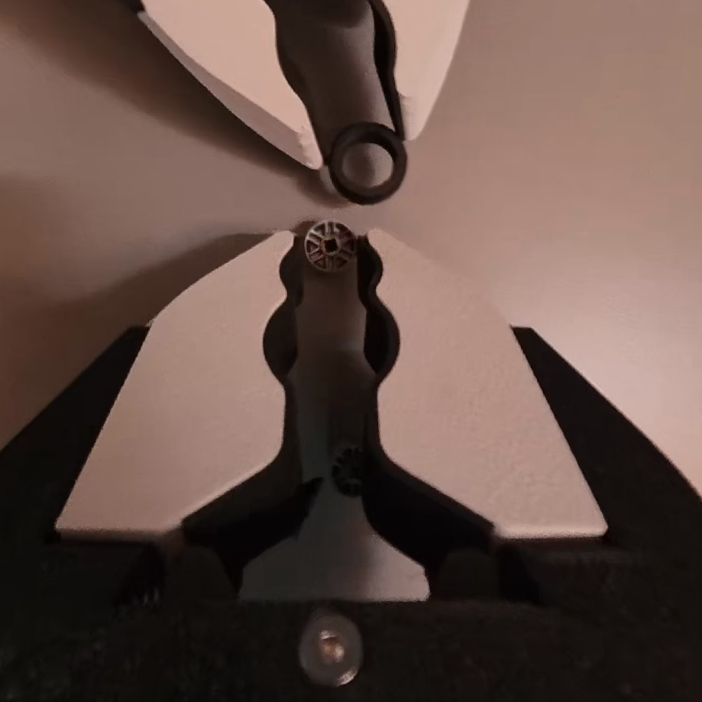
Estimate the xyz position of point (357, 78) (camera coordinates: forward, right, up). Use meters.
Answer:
(0.148, 0.002, 0.082)

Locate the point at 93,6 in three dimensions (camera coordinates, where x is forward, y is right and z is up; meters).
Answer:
(0.141, -0.076, 0.102)

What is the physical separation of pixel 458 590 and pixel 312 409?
0.316 feet

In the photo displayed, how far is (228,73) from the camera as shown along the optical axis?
10.6 centimetres

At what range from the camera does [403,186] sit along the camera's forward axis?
0.152 metres

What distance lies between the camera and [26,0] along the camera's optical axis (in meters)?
0.139

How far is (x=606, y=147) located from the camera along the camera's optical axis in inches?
6.10

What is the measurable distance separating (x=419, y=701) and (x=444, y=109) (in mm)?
144

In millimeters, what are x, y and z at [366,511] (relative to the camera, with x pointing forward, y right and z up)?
(85, 2, -23)

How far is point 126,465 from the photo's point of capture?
0.073 m

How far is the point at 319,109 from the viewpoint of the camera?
0.485 ft

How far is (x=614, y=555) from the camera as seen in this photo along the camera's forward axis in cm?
6.6

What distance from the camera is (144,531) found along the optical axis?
6.6 centimetres

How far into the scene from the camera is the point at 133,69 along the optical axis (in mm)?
143
